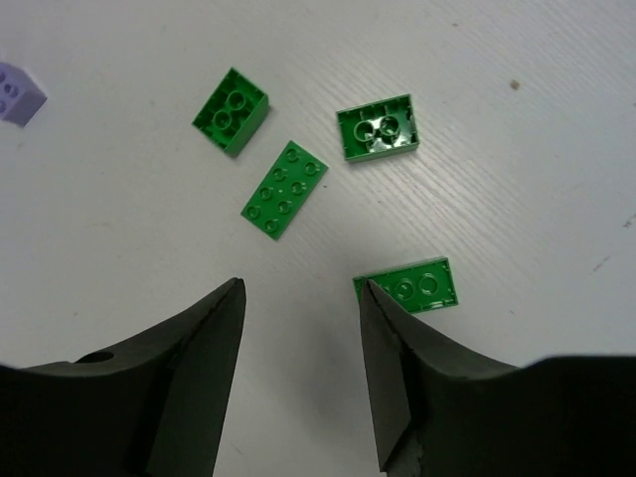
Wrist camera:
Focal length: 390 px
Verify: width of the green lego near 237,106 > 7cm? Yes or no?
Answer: No
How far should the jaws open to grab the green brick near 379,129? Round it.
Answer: 5cm
